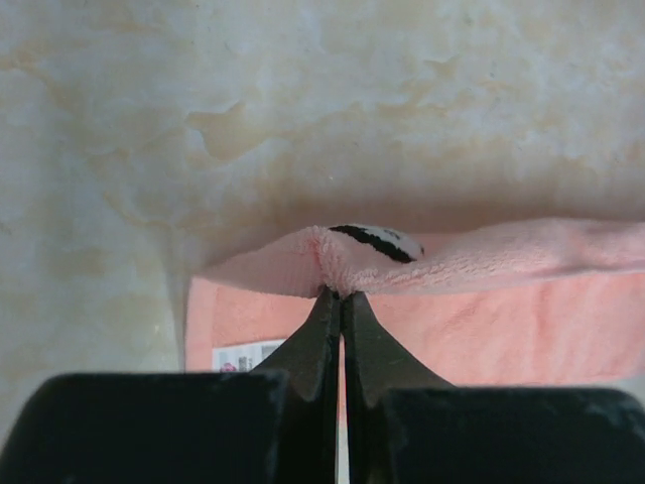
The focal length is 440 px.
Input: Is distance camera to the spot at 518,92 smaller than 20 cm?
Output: no
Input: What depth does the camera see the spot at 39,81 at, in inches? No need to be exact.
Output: About 8 in from the camera.
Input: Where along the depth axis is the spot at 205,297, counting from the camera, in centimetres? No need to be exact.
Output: It's 25 cm away.
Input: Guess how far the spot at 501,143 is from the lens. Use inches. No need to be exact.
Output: 12 in.
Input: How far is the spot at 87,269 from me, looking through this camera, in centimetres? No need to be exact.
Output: It's roughly 22 cm from the lens.
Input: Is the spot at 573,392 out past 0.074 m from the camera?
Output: no
